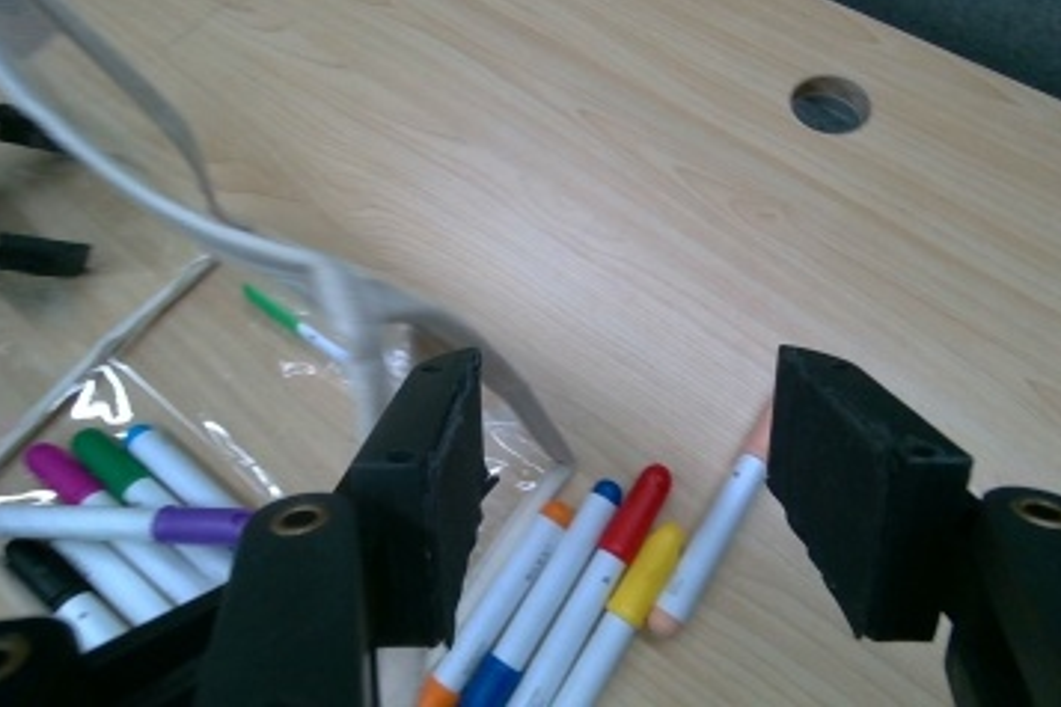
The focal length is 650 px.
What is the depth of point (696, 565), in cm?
28.2
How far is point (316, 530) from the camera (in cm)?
6.6
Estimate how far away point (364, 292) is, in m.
0.119
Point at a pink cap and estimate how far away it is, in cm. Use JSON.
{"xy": [60, 470], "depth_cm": 30.6}
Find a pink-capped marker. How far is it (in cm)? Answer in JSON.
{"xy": [164, 565], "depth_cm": 28.6}
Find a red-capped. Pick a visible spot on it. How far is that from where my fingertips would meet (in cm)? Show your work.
Where the fingertips would meet: pixel (623, 388), depth: about 11.2 cm
Red-capped: pixel (628, 527), depth: about 28.8 cm
Ahead = object depth - fingertip depth = 28.8 - 11.2 = 17.6 cm
Right of the fingertips: about 1.6 cm
Down from the fingertips: about 7.2 cm
Distance = sqrt(ahead^2 + right^2 + down^2) = sqrt(17.6^2 + 1.6^2 + 7.2^2) = 19.1 cm
